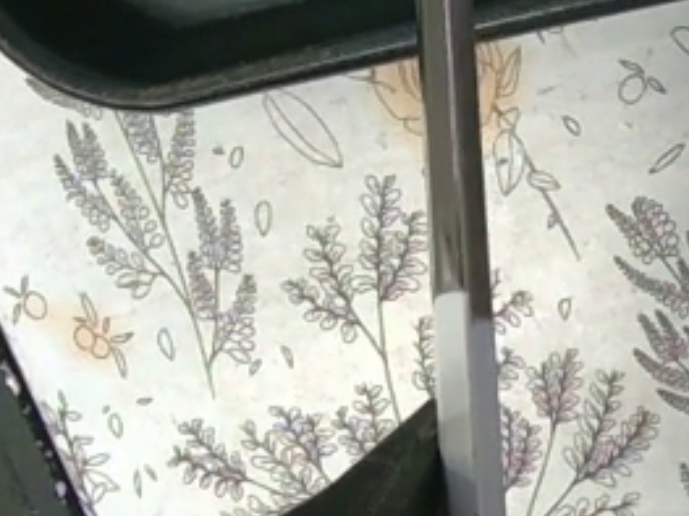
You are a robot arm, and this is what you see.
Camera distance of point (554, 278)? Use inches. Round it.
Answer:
9 inches
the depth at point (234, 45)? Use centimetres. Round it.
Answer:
22 centimetres
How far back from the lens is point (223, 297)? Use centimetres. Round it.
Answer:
25 centimetres
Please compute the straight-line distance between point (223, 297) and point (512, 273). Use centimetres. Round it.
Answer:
6 centimetres
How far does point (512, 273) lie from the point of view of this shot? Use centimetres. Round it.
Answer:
22 centimetres
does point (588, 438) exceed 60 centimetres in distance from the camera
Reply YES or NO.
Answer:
NO
